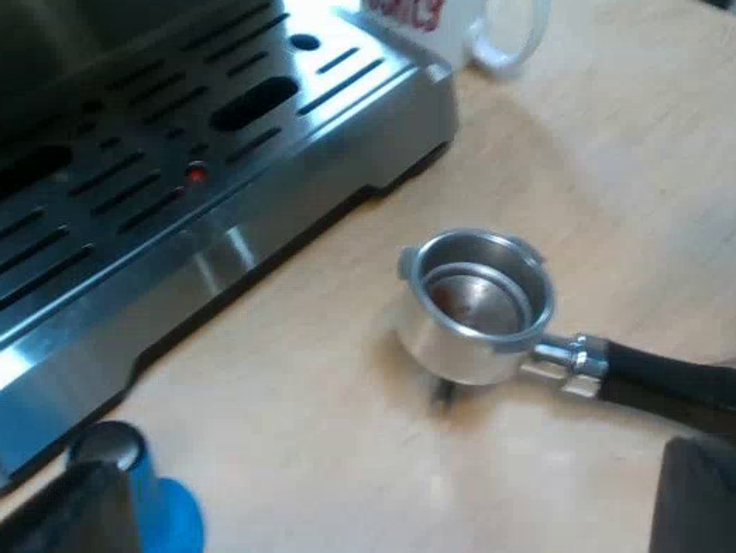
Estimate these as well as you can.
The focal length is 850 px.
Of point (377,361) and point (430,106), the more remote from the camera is point (430,106).
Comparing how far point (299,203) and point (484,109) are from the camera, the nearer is point (299,203).
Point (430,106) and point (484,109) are 0.083 m apart.
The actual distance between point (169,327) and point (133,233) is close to 0.042 m.
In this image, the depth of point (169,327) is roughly 0.360 m.
